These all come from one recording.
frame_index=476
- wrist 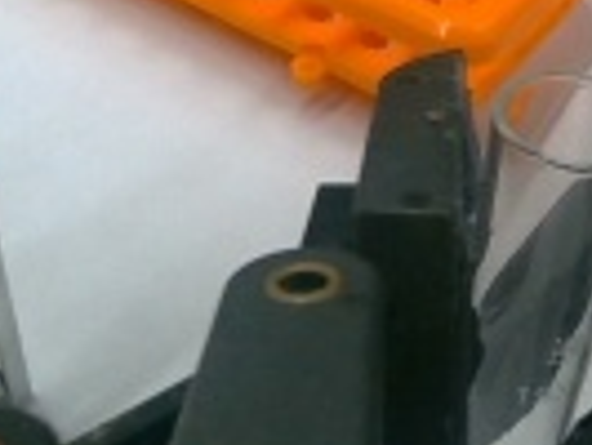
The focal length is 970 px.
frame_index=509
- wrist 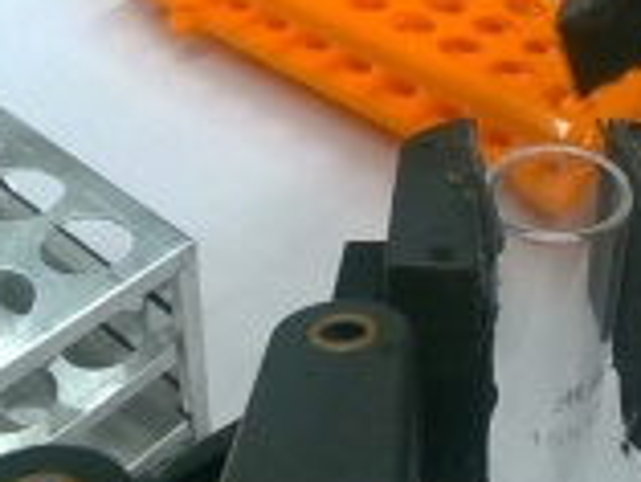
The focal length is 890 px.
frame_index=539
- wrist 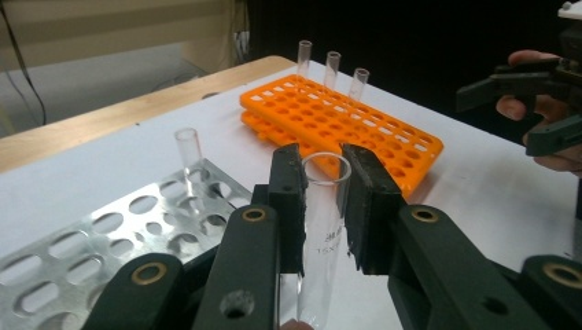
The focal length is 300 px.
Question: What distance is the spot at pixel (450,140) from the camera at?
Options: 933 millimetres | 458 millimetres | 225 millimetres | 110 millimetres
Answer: 458 millimetres

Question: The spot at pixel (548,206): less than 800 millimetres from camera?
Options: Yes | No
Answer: Yes

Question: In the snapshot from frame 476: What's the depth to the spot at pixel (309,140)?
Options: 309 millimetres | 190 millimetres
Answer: 309 millimetres

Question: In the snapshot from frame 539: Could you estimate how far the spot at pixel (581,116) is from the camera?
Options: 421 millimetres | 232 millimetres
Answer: 232 millimetres

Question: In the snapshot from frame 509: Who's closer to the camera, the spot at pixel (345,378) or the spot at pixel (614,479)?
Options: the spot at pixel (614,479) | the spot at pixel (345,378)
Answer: the spot at pixel (345,378)

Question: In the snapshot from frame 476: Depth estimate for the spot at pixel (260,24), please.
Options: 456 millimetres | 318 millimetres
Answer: 318 millimetres

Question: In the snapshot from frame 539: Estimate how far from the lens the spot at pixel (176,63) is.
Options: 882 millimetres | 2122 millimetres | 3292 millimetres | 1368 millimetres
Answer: 2122 millimetres

